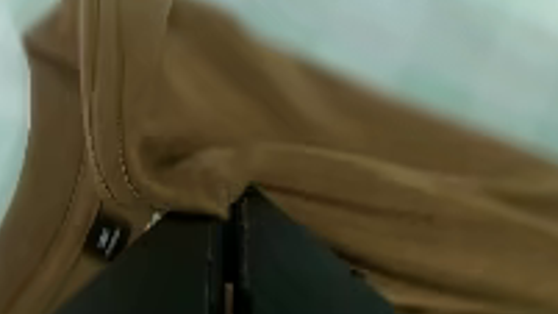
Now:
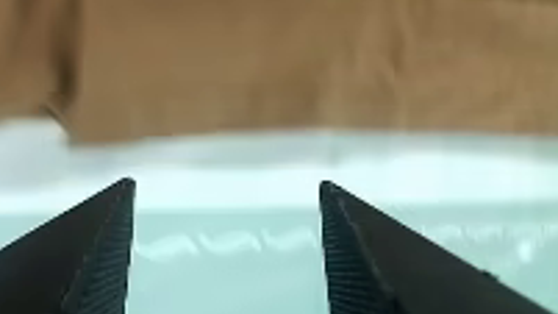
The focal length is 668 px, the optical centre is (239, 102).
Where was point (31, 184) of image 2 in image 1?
out of view
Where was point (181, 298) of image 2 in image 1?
out of view
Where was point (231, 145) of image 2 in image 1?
out of view
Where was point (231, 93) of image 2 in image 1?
out of view
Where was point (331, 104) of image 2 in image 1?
out of view
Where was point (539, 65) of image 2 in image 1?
out of view
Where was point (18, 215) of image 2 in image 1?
out of view
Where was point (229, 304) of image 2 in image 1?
out of view
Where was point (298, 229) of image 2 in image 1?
out of view
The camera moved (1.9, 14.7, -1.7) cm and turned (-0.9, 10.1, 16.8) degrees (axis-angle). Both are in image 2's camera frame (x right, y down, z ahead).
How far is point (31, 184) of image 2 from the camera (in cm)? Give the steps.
Match in image 1: out of view, so can't triangulate
Depth by eye ≈ 28.1 cm
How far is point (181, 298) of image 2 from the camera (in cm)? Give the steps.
Match in image 1: out of view, so can't triangulate
Depth by eye ≈ 31.5 cm
